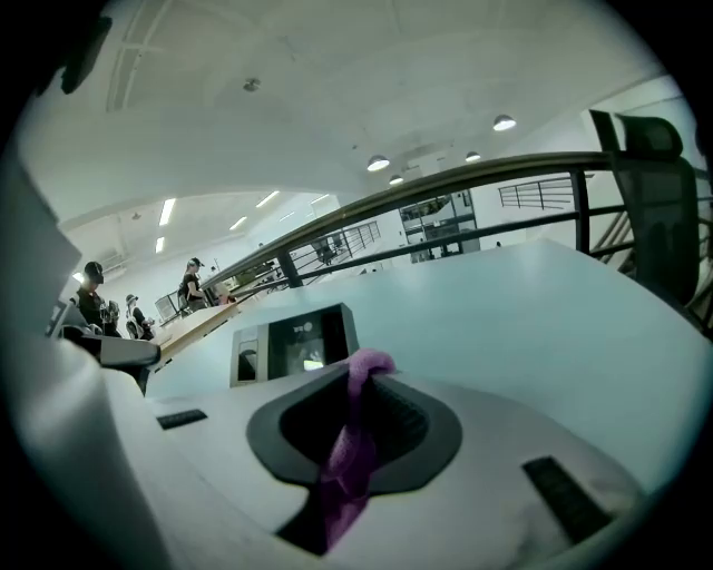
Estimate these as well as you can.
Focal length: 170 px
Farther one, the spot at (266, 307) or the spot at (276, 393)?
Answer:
the spot at (266, 307)
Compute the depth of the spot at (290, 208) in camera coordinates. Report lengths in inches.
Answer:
208.7 inches
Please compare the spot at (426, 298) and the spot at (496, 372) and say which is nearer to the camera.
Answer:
the spot at (496, 372)
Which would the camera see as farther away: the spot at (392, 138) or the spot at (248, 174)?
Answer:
the spot at (392, 138)
